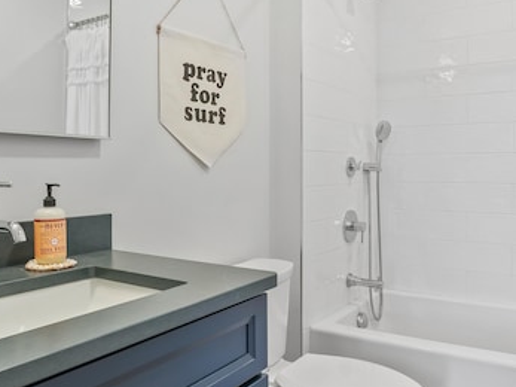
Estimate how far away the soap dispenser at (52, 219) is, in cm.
112.1
